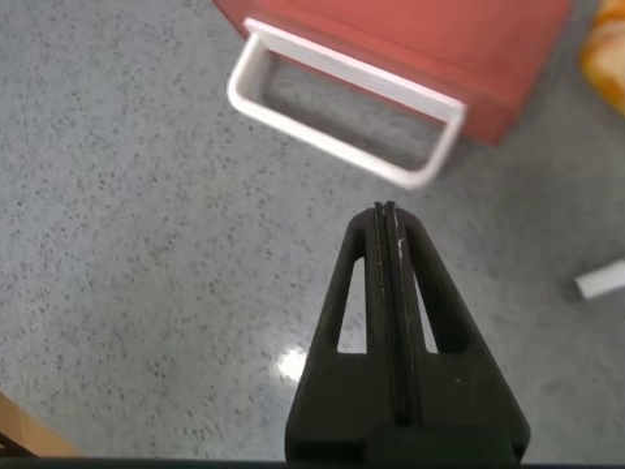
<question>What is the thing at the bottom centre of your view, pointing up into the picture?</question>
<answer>Black gripper fingers</answer>
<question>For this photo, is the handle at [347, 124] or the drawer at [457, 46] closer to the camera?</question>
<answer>The drawer.</answer>
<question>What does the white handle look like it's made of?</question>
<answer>Probably plastic</answer>
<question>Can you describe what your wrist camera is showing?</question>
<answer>My closed black gripper is over a speckled grey surface, with a red object that has a white handle ahead of it, part of a yellow-orange item at the top right and a small white object at the right edge.</answer>
